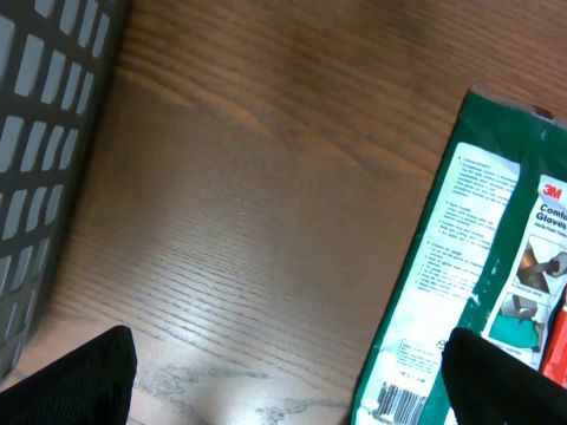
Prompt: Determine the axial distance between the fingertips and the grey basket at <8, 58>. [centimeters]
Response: Roughly 9.3 centimeters.

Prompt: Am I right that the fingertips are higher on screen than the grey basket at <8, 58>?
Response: No.

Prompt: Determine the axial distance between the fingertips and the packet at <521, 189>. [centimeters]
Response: Roughly 19.8 centimeters.

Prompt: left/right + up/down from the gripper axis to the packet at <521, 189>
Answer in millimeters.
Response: 179 millimeters to the right and 39 millimeters down.

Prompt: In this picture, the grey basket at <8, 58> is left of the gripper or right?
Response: Left!

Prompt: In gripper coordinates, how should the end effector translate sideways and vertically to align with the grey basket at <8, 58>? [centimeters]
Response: 11.1 centimeters to the left and 6.1 centimeters up.

